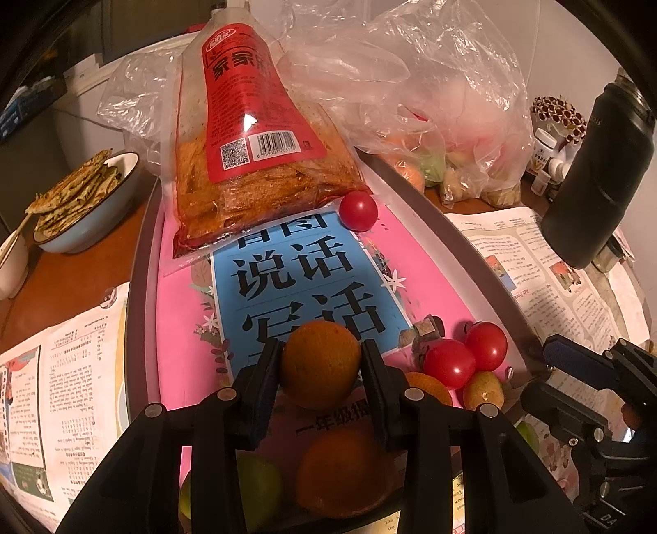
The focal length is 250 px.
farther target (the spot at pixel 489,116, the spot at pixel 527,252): spot at pixel 527,252
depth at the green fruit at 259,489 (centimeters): 6.9
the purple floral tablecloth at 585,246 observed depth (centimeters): no purple floral tablecloth visible
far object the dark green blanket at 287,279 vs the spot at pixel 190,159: not found
